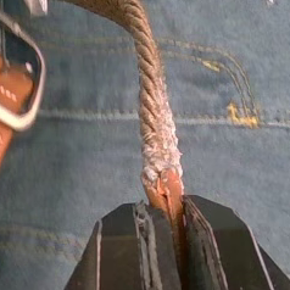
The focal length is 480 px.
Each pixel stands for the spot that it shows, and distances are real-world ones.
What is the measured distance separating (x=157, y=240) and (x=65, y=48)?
0.169 metres

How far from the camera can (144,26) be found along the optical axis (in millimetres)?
121

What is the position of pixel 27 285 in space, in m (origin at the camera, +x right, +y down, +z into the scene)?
(-0.048, 0.058, 0.191)

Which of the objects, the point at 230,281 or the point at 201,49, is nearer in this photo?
the point at 230,281

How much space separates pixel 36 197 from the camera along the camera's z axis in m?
0.204

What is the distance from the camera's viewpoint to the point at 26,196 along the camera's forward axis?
0.202m

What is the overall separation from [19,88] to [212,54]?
11.4 cm

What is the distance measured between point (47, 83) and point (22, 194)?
53 millimetres

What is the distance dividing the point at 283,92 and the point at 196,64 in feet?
0.179

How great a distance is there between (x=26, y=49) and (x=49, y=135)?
1.52 inches

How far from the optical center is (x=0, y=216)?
0.196 m

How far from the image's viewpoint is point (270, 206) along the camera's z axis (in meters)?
0.247

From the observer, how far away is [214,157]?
9.63 inches

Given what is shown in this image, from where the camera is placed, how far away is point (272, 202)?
0.248 meters

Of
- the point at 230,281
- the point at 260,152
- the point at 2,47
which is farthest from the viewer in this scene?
the point at 260,152

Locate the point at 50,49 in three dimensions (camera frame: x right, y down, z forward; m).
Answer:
(-0.044, -0.044, 0.227)

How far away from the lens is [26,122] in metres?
0.195

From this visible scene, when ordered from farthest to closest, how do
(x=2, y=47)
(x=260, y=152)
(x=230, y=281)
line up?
(x=260, y=152)
(x=2, y=47)
(x=230, y=281)

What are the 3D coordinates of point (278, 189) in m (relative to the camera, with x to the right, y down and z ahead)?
(0.070, 0.024, 0.253)

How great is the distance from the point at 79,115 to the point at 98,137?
0.043 feet

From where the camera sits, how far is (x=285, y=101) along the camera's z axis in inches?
10.77

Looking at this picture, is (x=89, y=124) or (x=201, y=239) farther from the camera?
(x=89, y=124)
